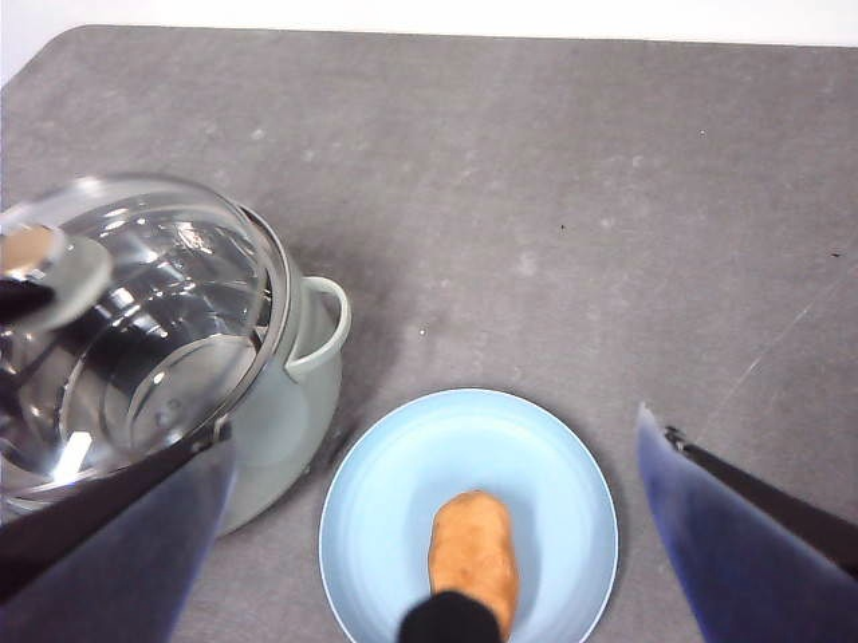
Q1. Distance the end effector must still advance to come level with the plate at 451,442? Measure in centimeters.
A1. 25.6 cm along the approach axis.

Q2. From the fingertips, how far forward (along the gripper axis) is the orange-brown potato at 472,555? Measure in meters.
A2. 0.185 m from the fingertips.

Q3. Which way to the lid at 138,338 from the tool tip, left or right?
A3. left

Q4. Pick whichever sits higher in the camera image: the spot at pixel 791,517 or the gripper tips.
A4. In the camera image, the gripper tips appear higher than the spot at pixel 791,517.

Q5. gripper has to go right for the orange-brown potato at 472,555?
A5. yes

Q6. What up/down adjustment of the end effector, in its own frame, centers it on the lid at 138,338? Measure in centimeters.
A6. The gripper's vertical error to the lid at 138,338, expressed in its own frame, is 10.6 cm down.

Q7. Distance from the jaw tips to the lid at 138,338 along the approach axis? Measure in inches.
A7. 12.0 in more.

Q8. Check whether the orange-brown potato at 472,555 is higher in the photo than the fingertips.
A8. No.

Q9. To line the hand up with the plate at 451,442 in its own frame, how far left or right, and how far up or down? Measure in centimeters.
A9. You'd move 0.9 cm to the right and 16.7 cm down.

